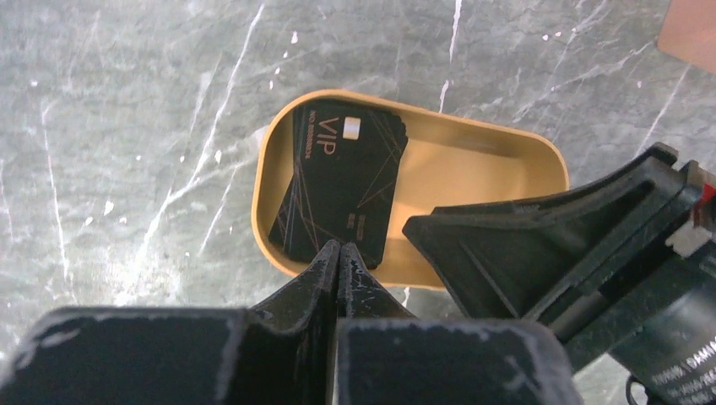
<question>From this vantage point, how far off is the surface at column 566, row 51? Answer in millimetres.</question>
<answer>The depth is 258 millimetres.</answer>
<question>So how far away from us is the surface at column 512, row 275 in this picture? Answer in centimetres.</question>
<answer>The depth is 16.1 centimetres.</answer>
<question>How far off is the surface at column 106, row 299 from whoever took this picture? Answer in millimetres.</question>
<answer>Maybe 215 millimetres.</answer>
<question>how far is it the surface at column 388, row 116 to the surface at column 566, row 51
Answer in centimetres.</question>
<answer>Roughly 15.7 centimetres in a straight line.</answer>
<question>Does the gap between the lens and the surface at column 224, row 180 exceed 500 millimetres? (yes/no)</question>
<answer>No.</answer>
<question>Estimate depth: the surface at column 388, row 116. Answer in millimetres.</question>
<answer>The surface at column 388, row 116 sits about 201 millimetres away.</answer>
